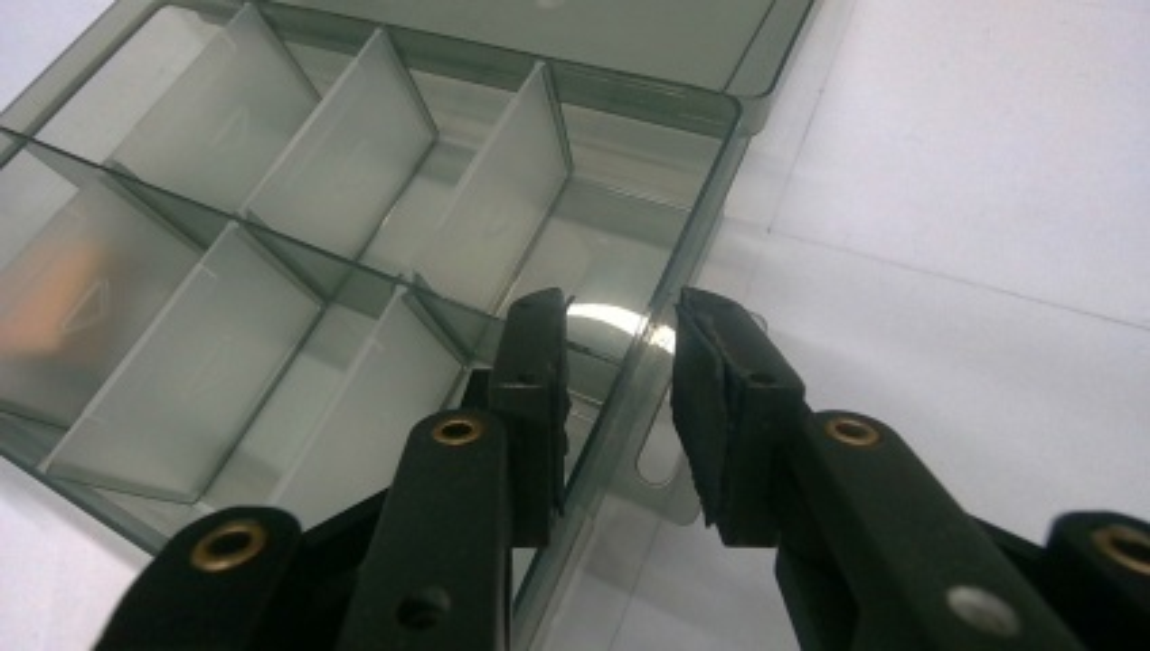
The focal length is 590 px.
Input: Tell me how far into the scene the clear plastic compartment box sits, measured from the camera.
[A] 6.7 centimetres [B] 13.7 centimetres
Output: [B]
